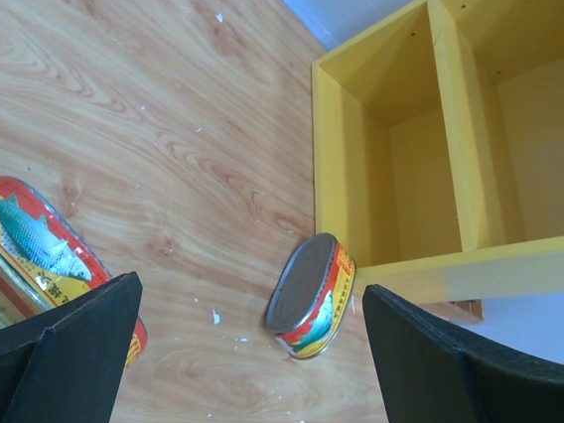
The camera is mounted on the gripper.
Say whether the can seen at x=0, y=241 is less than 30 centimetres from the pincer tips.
Yes.
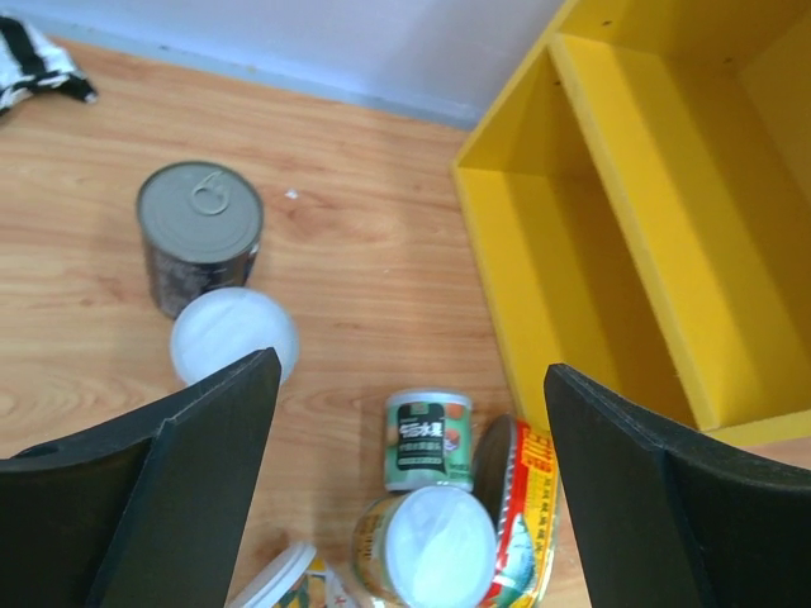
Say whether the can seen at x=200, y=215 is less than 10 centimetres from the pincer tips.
No.
